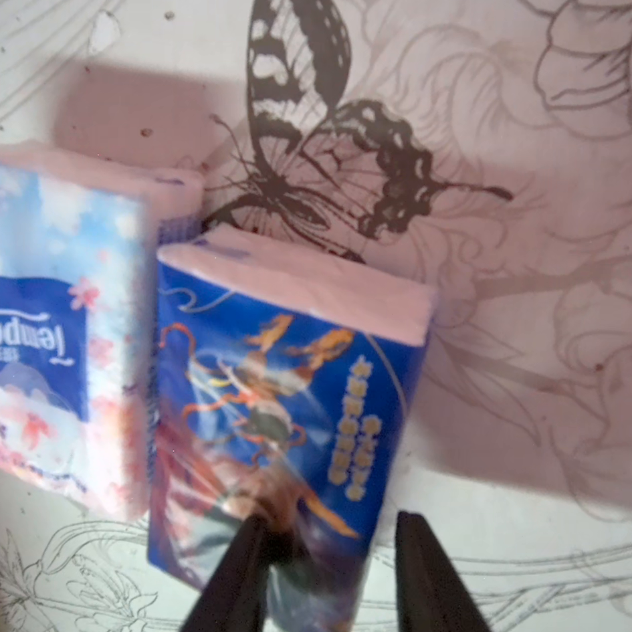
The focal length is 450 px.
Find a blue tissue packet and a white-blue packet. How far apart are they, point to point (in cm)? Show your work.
Blue tissue packet: at (285, 379), depth ≈ 7.8 cm
White-blue packet: at (49, 338), depth ≈ 9.5 cm
Gap across the image ≈ 5.1 cm
Depth gap = 9.5 - 7.8 = 1.7 cm
Distance = sqrt(gap across the image^2 + depth gap^2) = sqrt(5.1^2 + 1.7^2) = 5.4 cm
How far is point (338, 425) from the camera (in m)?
0.08
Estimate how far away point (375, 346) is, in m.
0.07
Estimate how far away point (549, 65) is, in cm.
8.1
